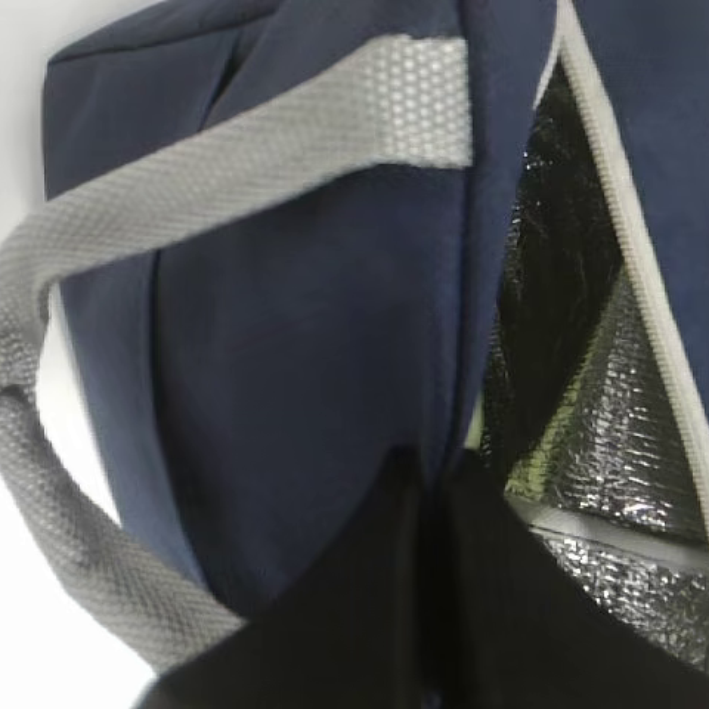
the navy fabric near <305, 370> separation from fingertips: 0.04 m
